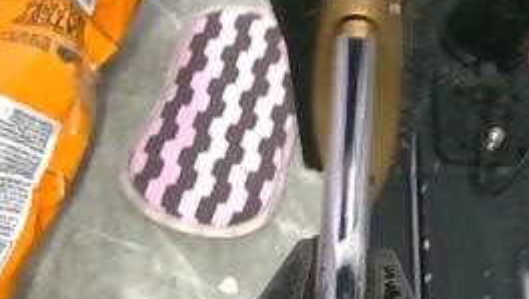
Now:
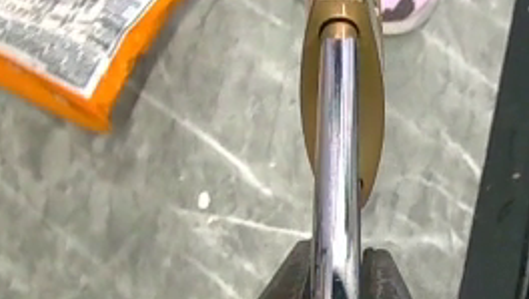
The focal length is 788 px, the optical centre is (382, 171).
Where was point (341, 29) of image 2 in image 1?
moved
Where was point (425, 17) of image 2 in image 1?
[275, 207]
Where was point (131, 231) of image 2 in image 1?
out of view
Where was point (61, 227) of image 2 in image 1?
out of view
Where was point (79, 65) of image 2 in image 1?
out of view
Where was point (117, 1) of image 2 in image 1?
out of view
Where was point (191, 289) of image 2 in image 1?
out of view
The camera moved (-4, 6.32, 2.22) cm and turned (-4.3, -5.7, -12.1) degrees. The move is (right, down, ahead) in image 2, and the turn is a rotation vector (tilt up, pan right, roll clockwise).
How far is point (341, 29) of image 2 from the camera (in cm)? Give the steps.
In image 1: it moved, so can't triangulate
Depth by eye ≈ 13.7 cm
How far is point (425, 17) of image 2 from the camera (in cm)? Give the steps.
In image 1: (275, 207)
Lens distortion: small
With the camera's turn undone = (275, 207) rotated by (4.3, 5.7, 12.1) degrees = (355, 133)
Disparity in y = 133 - 17 = 116 px
Pixels from centre = 133 - 171 = -38 px
Depth = (focal length × move down - pixels from centre × move ahead) / disparity = (788 × 6.32 - (-38) × 2.22) / 116 = (4980.16 - (-84.36)) / 116 = 5064.52 / 116 = 43.7 cm
